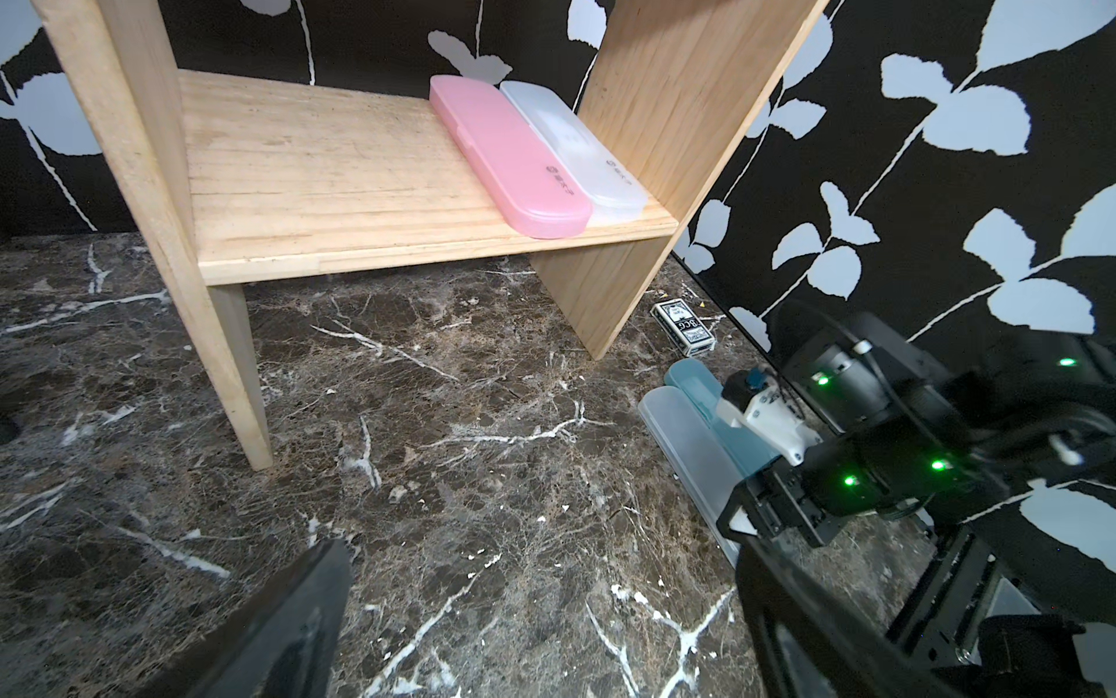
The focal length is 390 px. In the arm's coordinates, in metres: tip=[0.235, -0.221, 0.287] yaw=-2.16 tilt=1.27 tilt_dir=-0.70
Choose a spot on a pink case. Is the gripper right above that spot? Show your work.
Pink case: at (544, 207)
Spot straight below the gripper: (426, 687)
Offset right in the image: about 0.010 m
Offset up in the image: about 0.237 m
Image right, in the arm's axes = (cos(yaw), sin(yaw)) = (cos(-2.16), sin(-2.16)) = (-0.556, -0.831)
Image up, in the arm's axes = (-sin(yaw), cos(yaw)) = (0.831, -0.556)
Move = offset right * image right + offset up * image up = 0.010 * (-0.556, -0.831) + 0.237 * (0.831, -0.556) = (0.191, -0.140) m
Target = tip + move = (0.235, -0.221) + (0.191, -0.140) = (0.426, -0.361) m
Distance to move = sqrt(0.191^2 + (-0.140)^2) = 0.237 m
Lined up (within 0.02 m)? 0.237 >= 0.02, so no
